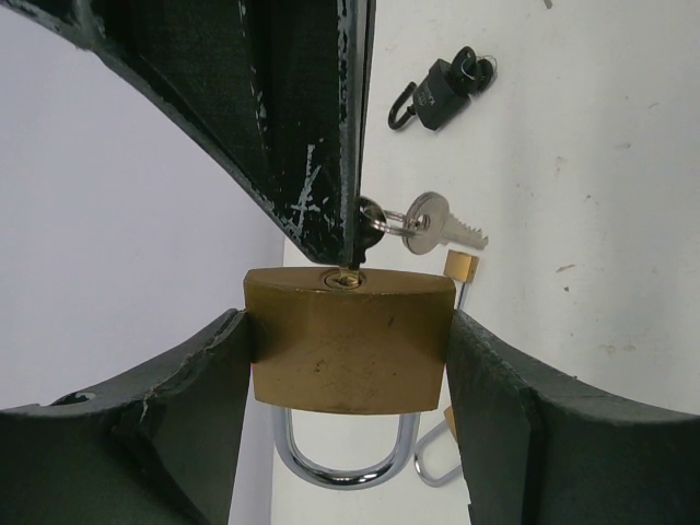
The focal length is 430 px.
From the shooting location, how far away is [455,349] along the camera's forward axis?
0.13 m

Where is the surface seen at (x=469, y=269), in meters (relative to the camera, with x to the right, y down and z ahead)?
(0.111, 0.003, 0.399)

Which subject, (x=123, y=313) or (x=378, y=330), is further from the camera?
(x=123, y=313)

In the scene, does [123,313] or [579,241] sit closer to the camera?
[579,241]

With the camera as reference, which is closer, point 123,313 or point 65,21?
point 65,21

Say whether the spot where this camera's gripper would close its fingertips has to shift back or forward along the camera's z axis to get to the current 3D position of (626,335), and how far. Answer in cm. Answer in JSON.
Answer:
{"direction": "forward", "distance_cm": 14.7}

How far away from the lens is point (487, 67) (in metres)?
0.41

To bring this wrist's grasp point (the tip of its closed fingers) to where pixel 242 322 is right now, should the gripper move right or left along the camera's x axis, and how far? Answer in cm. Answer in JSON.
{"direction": "left", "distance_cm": 3.2}

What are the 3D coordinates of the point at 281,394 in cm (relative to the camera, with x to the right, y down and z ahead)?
(-2.3, 4.2, 14.2)

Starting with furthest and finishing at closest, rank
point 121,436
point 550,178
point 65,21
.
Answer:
point 550,178
point 65,21
point 121,436

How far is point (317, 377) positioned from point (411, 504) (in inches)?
14.62

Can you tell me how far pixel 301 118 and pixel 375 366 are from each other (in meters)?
0.08

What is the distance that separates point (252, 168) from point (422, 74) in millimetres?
437

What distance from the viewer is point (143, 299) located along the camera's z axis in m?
0.61

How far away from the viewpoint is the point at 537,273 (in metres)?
0.35

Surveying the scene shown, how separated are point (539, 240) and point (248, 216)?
1.600 feet

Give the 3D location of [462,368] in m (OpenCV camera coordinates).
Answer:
(0.032, 0.029, 0.122)

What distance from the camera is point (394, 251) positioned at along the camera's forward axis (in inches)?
19.55

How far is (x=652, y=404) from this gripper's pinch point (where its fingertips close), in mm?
250

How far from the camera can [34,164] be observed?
54.9cm

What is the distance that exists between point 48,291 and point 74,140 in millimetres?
206

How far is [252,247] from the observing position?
2.337 feet

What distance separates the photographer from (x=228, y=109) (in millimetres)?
103

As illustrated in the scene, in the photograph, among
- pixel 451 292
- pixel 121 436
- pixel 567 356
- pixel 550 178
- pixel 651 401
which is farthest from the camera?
pixel 550 178

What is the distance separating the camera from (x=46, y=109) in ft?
1.84

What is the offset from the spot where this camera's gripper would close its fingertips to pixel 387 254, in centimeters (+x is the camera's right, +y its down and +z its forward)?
(4.4, -3.3, 35.5)

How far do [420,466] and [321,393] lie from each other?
1.121ft
